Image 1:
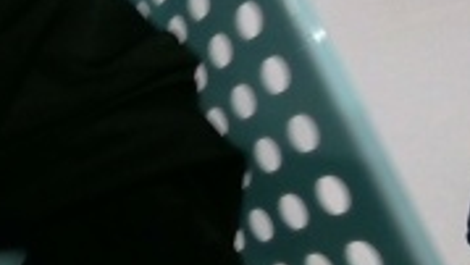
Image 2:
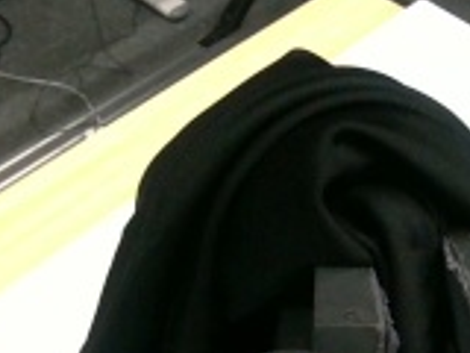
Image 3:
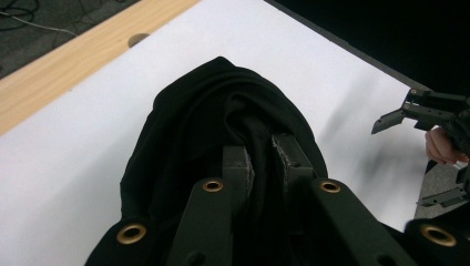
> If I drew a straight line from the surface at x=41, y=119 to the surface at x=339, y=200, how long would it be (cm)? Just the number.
37.9
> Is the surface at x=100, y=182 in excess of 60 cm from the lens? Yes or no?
No.
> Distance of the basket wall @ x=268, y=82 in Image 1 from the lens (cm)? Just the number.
14.1
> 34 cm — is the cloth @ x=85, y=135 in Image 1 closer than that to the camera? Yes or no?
Yes.
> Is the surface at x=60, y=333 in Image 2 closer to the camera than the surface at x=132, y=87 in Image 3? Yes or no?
No.
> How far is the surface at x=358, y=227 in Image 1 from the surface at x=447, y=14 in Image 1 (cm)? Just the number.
19.3
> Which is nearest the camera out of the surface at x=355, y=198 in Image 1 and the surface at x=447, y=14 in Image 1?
surface at x=355, y=198 in Image 1
